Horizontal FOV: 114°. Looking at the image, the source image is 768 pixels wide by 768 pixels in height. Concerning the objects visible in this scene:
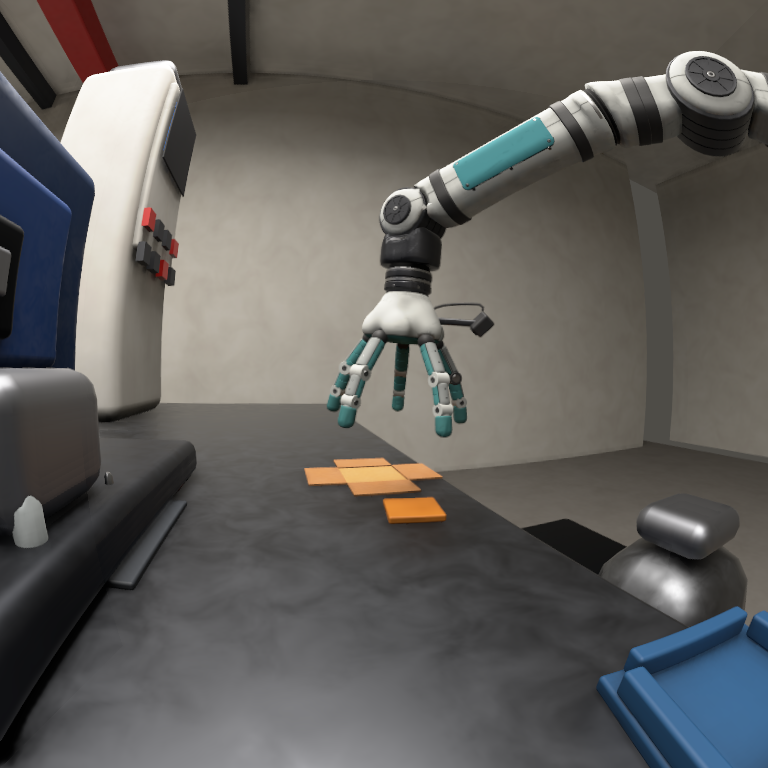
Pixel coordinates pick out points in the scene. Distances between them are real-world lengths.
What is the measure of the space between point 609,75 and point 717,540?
4798 mm

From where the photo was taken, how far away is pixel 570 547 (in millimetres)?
1063

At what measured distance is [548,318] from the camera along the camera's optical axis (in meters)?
4.248

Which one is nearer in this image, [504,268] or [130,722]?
[130,722]

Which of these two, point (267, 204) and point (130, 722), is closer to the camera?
point (130, 722)

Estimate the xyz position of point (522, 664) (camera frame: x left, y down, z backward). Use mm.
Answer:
(-86, 174, -185)

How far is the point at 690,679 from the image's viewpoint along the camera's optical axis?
0.121m

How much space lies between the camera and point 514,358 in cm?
413.3

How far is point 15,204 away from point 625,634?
32.23 inches

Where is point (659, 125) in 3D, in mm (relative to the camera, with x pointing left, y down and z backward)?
(-284, -267, -263)

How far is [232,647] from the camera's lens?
19.7 centimetres

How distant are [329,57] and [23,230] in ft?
14.107

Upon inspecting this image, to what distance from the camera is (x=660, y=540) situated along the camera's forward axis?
68.8 cm

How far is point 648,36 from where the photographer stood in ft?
6.734

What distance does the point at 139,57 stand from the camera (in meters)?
2.510

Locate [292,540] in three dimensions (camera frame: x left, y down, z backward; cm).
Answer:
(9.7, 16.5, -37.8)

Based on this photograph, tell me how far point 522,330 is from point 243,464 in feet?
13.082

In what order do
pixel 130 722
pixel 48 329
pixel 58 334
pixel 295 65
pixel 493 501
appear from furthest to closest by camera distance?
pixel 295 65 → pixel 493 501 → pixel 58 334 → pixel 48 329 → pixel 130 722

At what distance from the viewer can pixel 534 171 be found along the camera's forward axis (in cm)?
36.2

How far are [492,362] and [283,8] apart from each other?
4.273 m

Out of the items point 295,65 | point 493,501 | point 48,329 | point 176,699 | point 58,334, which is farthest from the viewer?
point 295,65

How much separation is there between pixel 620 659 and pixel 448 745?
0.126m

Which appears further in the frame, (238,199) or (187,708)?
(238,199)
